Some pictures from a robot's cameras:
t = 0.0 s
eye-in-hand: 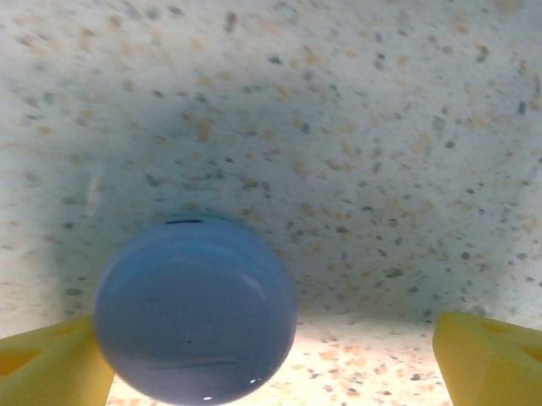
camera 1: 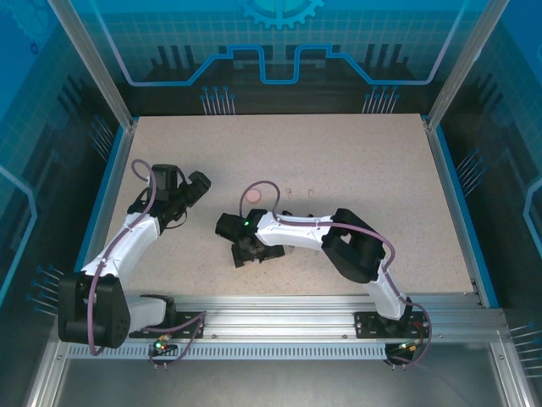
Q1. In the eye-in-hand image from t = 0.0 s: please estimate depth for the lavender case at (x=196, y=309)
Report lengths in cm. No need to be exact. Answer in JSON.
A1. {"value_cm": 7}

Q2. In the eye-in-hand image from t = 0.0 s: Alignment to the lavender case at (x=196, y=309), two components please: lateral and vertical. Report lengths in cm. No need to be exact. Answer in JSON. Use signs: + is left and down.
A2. {"left_cm": 2, "down_cm": -2}

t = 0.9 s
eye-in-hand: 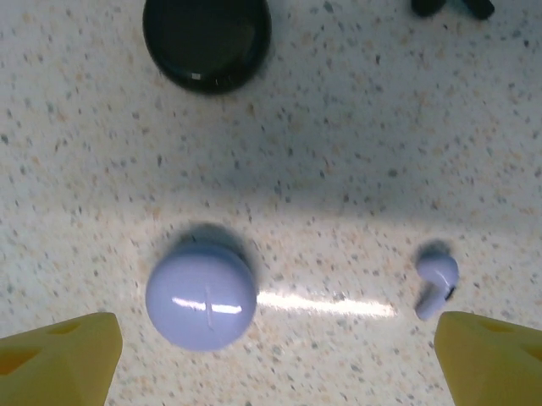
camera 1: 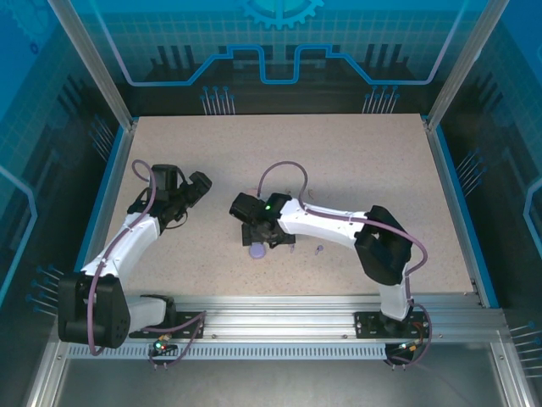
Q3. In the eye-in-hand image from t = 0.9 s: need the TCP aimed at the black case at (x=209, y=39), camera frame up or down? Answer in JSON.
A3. {"value": "up"}

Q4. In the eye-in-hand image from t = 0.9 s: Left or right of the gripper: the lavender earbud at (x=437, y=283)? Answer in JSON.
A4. {"value": "right"}

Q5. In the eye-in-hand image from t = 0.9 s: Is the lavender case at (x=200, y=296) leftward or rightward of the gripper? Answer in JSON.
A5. {"value": "left"}

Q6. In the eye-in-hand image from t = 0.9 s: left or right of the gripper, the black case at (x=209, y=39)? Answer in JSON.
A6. {"value": "left"}

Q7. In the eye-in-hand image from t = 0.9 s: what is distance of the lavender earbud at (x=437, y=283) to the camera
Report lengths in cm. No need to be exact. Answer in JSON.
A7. {"value_cm": 14}

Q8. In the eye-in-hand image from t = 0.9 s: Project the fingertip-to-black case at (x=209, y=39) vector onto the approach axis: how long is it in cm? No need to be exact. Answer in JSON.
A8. {"value_cm": 7}

